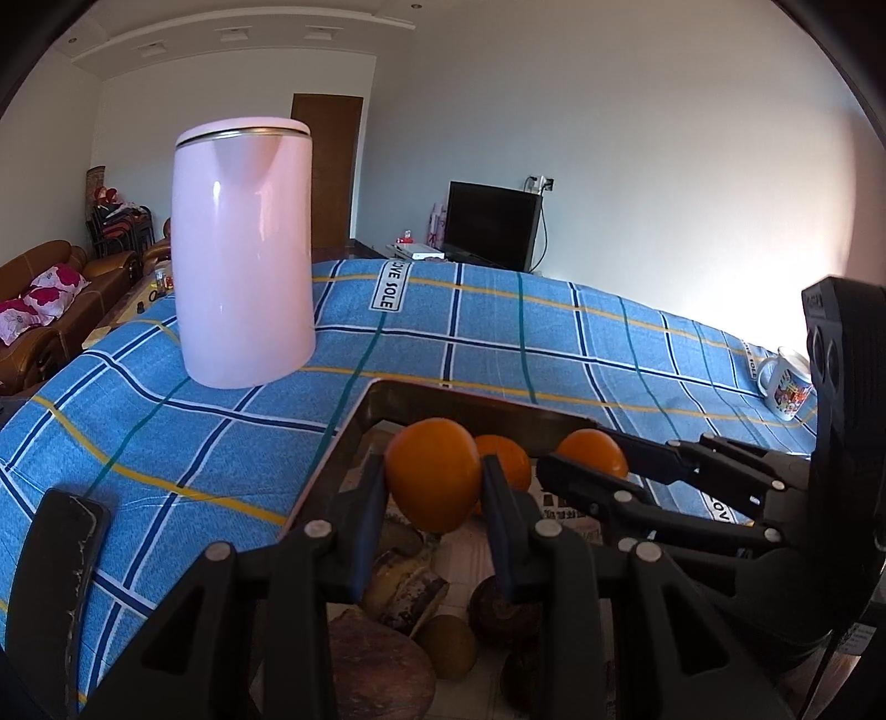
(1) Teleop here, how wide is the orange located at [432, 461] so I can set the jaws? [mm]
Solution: 31 mm.
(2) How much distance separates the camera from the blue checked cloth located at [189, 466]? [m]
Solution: 0.17 m.
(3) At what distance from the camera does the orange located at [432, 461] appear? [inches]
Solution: 4 in.
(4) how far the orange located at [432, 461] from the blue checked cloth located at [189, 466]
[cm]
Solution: 17 cm.
